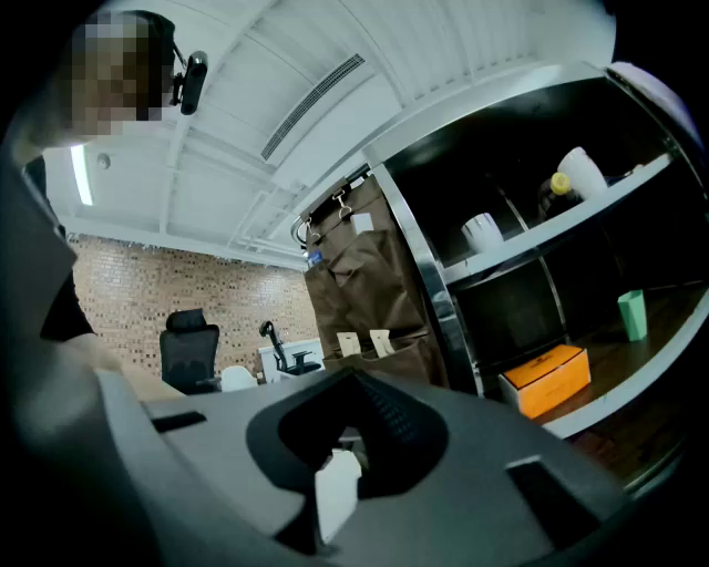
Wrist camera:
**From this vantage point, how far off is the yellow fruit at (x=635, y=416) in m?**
I don't see any yellow fruit in this image.

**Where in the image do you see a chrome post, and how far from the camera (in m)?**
(x=431, y=281), 0.22 m

